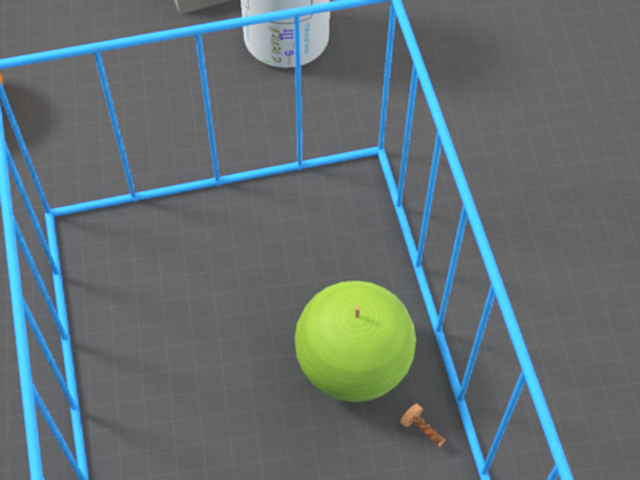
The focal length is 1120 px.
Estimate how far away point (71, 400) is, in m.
0.640
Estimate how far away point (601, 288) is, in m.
0.700
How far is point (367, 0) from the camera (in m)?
0.615
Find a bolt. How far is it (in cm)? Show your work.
Pixel: (421, 424)
Opposite edges: (407, 411), (440, 444)
Apparent size = sqrt((440 - 407)^2 + (444 - 411)^2) = 47 px
True size: about 2.7 cm
Depth = focal length * true size / apparent size = 1120 * 2.7 / 47 = 64.3 cm
